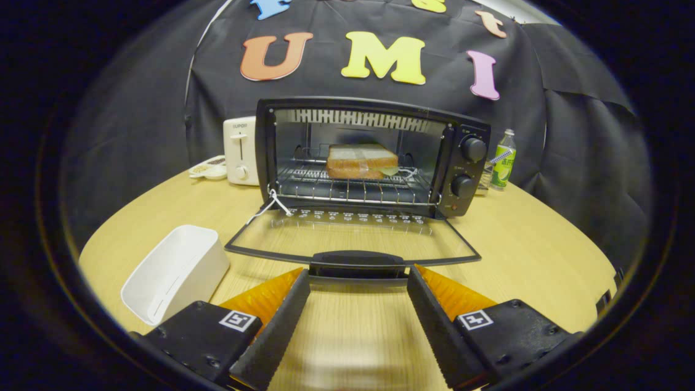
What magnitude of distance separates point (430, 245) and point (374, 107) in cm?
20.9

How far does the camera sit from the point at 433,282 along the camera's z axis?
0.11m

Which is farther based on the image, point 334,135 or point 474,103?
point 474,103

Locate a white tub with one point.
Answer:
(176,271)

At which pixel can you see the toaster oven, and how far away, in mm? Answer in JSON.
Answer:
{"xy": [471, 166], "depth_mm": 236}

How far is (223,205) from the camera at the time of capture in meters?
0.30

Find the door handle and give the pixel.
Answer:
[357, 260]

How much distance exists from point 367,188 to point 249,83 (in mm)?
728

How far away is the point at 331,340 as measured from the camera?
10.8 centimetres

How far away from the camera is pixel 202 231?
0.16 meters

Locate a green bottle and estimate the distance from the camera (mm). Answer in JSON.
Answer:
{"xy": [506, 163], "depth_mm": 392}

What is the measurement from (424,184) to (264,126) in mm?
256

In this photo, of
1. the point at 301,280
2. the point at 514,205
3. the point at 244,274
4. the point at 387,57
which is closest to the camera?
the point at 301,280

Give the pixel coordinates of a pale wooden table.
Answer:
(532, 246)

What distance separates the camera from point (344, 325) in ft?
0.41

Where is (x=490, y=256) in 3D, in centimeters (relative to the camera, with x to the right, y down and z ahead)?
(19.2, 9.6, 20.4)

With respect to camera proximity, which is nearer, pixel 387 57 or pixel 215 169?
pixel 215 169

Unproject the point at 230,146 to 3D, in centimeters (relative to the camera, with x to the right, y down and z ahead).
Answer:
(-23.1, -10.8, 32.7)

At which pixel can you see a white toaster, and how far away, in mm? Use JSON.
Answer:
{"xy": [241, 150], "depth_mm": 330}

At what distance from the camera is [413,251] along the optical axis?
0.22 metres

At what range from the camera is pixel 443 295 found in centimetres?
9.2

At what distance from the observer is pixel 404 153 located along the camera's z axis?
0.40m

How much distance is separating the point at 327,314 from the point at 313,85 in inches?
30.56
